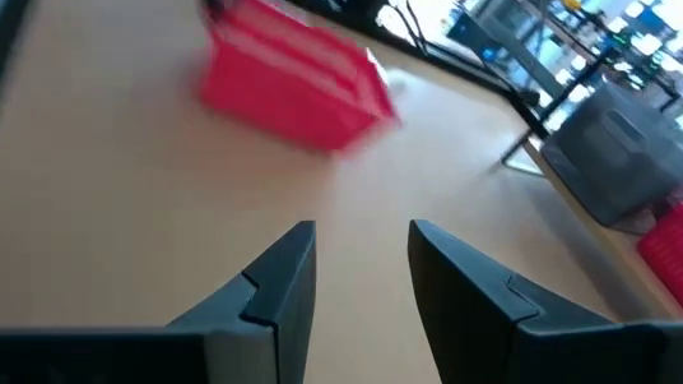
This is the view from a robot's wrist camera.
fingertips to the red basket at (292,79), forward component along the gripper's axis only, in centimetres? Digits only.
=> 19.8
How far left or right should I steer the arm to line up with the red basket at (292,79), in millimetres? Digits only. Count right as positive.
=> -41
